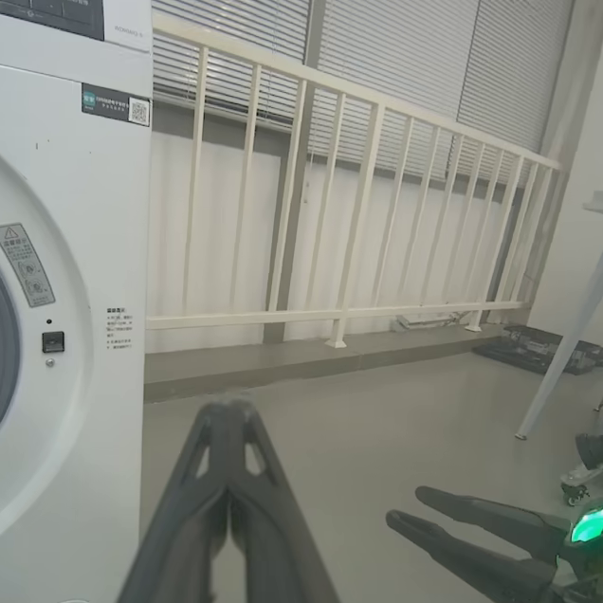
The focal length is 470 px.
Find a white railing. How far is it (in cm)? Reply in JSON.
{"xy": [529, 172], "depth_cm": 193.9}
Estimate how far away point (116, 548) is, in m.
0.575
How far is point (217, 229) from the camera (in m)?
1.452
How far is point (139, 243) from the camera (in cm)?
46.6
